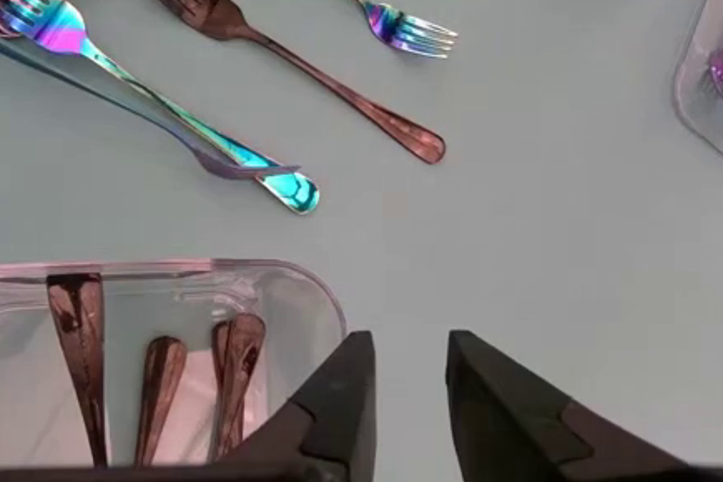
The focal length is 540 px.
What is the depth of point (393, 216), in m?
0.332
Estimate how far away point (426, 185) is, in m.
0.341
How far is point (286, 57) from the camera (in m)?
0.308
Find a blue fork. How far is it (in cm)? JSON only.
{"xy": [35, 14], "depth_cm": 25.1}
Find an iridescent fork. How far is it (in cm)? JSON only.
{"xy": [413, 35], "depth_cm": 33.4}
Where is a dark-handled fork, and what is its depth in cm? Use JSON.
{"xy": [213, 19], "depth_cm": 29.2}
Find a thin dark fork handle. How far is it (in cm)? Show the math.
Location: (416, 138)
Opposite edges: (250, 27), (442, 155)
Span in pixels = √((442 − 250)² + (155 − 27)²) = 231 px
Physical span ≈ 13.7 cm
Distance from the camera = focal length × physical span ÷ span in pixels = 540 × 13.7 ÷ 231 = 32.0 cm
